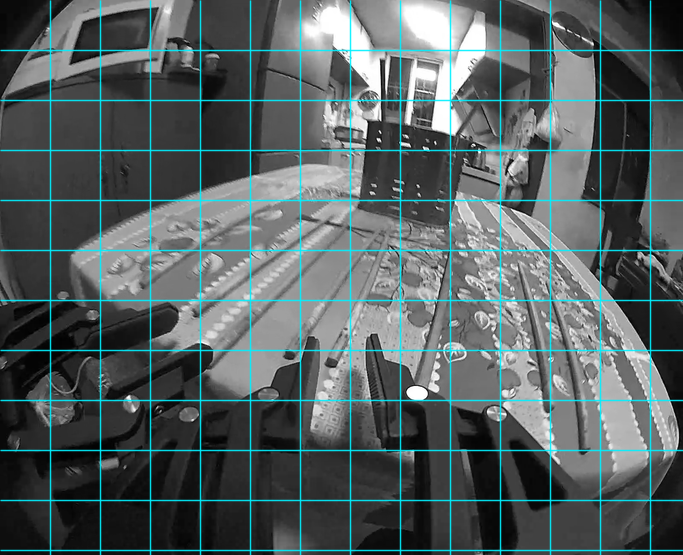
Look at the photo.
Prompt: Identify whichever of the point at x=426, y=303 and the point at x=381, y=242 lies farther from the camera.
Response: the point at x=381, y=242

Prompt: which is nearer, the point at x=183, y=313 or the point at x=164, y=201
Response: the point at x=183, y=313

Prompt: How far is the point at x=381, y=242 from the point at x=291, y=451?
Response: 24.7 centimeters

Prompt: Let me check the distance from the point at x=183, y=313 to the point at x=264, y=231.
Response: 15.3 centimeters

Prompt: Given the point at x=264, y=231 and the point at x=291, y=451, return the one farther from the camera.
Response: the point at x=264, y=231

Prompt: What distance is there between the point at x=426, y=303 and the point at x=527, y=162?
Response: 163.3 centimeters

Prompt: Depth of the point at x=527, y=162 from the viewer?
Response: 118.5 centimeters

